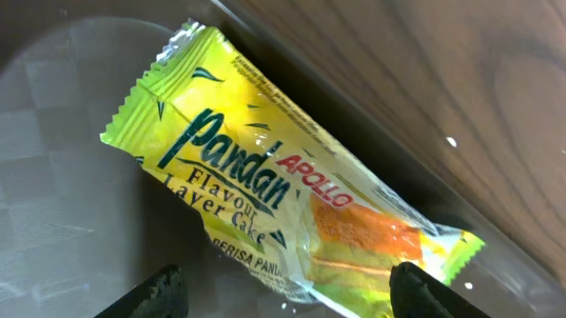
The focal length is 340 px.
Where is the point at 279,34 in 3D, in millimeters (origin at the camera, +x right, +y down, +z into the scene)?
(-1, -44, 121)

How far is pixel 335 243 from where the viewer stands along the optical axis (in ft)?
0.41

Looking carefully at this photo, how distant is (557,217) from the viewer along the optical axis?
0.19 meters

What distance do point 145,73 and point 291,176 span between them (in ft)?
0.18

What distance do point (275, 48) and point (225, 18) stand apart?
0.065 ft

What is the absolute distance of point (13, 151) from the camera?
92 millimetres

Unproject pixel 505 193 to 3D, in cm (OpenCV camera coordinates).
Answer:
(11.2, 1.7, 16.9)

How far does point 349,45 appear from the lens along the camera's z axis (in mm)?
131

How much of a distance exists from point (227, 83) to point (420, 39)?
89 mm

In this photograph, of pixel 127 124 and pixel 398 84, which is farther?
pixel 398 84

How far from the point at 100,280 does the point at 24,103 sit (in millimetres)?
55

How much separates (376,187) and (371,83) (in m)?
0.04

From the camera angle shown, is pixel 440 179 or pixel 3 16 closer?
pixel 3 16

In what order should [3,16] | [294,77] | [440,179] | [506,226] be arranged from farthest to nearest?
[506,226] > [440,179] > [294,77] > [3,16]

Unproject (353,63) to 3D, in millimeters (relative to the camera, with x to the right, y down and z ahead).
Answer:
(27, -37, 132)

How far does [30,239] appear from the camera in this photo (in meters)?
0.10

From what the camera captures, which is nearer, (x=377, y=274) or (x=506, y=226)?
(x=377, y=274)

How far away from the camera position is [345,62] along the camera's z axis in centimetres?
13.1

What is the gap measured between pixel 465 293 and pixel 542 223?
0.07 metres

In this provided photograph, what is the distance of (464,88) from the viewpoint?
154 millimetres

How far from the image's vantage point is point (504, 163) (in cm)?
16.7

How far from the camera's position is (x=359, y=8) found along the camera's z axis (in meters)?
0.13

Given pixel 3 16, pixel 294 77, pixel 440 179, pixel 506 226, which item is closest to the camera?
pixel 3 16
